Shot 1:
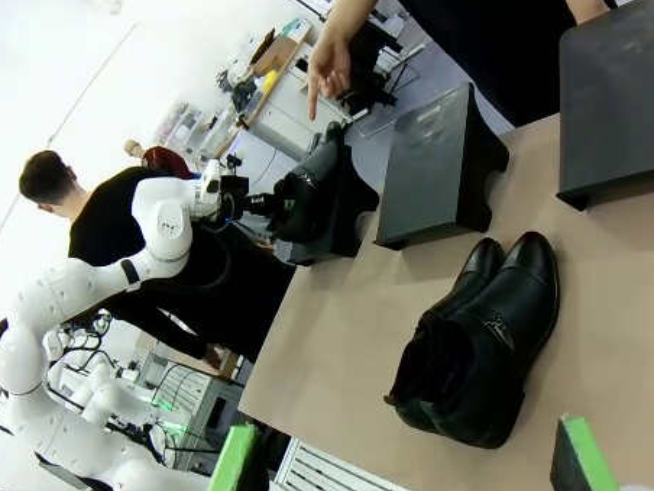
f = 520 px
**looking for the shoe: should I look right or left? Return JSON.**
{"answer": "right"}

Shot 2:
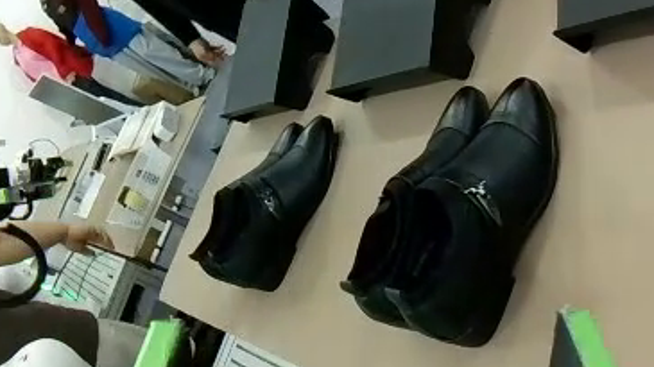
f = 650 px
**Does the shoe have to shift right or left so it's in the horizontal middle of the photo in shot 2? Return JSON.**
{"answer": "left"}

